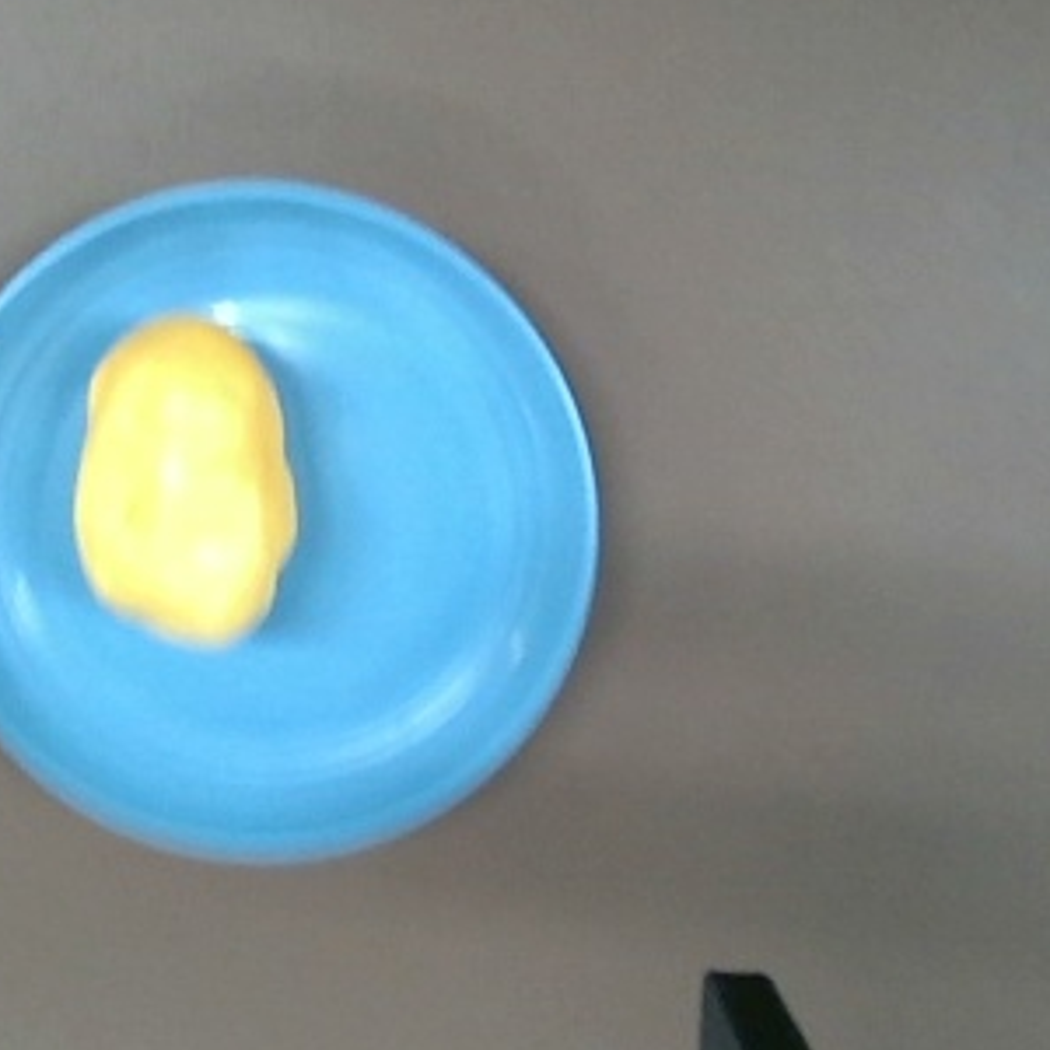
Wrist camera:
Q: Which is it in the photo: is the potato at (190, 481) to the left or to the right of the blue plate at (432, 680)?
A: left
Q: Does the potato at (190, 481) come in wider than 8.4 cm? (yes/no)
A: no
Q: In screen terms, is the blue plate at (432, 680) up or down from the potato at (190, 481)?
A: down
